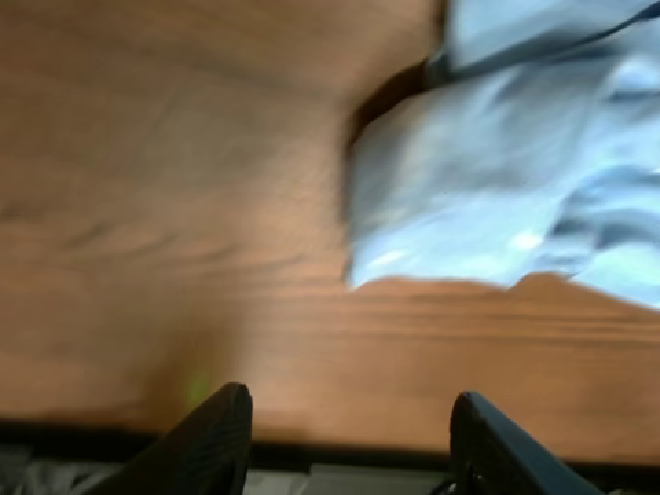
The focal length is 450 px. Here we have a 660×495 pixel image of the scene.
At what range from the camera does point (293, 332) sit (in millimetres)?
278

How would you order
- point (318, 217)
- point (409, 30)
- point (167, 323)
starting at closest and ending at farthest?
point (409, 30) < point (318, 217) < point (167, 323)

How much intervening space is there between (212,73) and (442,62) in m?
0.09

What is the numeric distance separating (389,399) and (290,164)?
0.696ft

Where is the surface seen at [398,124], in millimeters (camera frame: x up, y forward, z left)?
(46, 166, -26)

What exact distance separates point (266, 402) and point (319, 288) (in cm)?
12.6

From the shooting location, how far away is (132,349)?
0.926 feet

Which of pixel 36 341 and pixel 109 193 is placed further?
pixel 36 341

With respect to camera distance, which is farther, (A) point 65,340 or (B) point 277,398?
(B) point 277,398

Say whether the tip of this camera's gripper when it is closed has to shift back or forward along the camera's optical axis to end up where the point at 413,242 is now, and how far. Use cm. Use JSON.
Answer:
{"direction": "forward", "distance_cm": 7.9}

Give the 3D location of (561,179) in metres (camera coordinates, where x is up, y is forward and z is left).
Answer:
(0.025, 0.158, -0.085)

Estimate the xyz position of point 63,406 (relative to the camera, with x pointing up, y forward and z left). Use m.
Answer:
(-0.111, 0.321, 0.186)

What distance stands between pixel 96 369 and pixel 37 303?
6.5cm

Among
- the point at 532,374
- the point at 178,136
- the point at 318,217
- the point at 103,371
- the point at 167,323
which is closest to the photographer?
the point at 178,136

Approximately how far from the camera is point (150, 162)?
7.75 inches

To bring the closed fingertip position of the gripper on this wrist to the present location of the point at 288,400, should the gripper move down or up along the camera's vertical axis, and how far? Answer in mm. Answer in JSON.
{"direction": "down", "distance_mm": 79}

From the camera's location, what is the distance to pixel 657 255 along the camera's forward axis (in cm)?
23.8

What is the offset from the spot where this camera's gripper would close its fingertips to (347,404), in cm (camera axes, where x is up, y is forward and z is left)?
(-8.5, 24.1, -0.9)

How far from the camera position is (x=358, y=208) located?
176mm

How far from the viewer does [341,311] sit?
0.874 ft

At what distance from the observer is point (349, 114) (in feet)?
0.61

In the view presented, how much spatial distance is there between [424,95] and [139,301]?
188 millimetres

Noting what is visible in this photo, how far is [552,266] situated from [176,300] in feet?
0.68

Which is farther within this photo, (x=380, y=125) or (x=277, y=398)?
(x=277, y=398)

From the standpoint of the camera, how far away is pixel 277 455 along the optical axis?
0.36 m

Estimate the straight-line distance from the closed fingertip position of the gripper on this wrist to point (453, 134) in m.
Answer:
0.11

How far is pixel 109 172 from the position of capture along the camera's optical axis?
0.20m
